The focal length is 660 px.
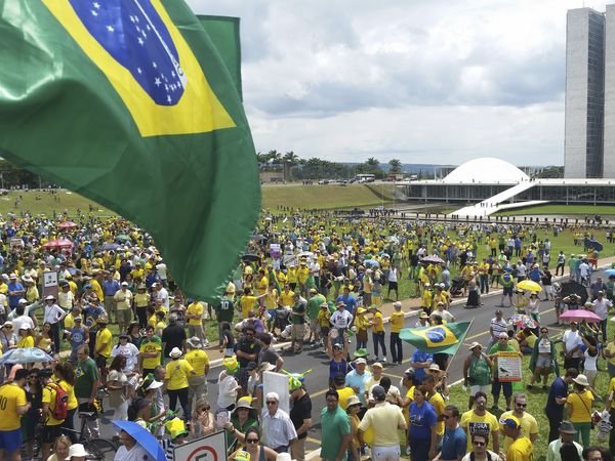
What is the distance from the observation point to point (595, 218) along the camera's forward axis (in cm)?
6829

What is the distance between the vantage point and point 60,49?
3453 millimetres

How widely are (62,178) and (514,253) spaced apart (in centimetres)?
3989

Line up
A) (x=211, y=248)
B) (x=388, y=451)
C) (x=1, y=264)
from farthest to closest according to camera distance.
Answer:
(x=1, y=264)
(x=388, y=451)
(x=211, y=248)

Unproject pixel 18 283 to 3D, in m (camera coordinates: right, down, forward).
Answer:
(-7.37, 1.35, 17.26)

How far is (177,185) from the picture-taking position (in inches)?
187

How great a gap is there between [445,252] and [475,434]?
88.9 ft

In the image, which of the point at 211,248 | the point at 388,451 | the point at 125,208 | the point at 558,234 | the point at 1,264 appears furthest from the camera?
the point at 558,234

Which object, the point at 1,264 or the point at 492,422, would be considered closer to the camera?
the point at 492,422

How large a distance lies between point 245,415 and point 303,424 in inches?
32.2

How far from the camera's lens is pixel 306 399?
28.4ft

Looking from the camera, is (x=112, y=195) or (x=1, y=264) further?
(x=1, y=264)

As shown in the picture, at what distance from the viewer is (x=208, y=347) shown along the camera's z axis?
646 inches

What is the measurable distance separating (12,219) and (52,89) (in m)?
49.3

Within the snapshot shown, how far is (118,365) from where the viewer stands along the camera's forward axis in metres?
10.6

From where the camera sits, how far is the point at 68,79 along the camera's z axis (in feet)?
11.3

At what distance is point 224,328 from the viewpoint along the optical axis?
1394 centimetres

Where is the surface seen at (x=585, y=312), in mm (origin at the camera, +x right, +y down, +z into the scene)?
(6172, 1831, 14441)

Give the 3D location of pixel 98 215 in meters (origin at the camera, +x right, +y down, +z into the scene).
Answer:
(-20.41, -1.45, 65.79)

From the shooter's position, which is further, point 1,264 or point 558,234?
point 558,234

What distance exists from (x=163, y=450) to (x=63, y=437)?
1131 millimetres

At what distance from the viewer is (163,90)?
449cm

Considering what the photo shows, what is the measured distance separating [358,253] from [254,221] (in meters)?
24.6
